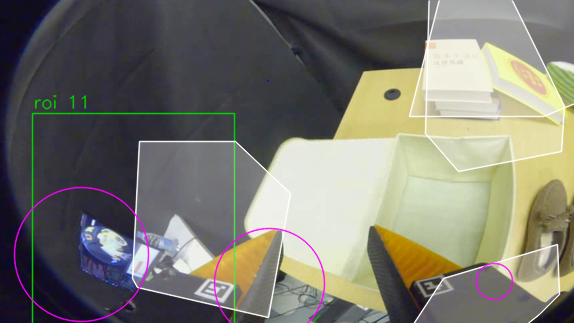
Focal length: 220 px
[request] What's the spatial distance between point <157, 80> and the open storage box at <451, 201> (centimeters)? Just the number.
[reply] 94.6
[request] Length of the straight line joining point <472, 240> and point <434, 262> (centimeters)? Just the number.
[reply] 33.6
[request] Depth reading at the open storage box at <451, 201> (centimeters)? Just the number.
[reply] 33.3
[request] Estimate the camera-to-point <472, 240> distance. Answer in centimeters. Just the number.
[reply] 26.5
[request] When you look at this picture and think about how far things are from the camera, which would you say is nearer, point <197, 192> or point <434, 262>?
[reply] point <434, 262>
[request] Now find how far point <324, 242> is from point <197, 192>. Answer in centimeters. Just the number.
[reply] 67.2
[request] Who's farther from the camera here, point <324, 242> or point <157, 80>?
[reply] point <157, 80>
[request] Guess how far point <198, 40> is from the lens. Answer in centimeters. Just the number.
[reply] 62.0
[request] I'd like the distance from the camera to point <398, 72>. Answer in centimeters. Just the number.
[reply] 66.1
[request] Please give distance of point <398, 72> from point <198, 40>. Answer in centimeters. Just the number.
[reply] 75.2
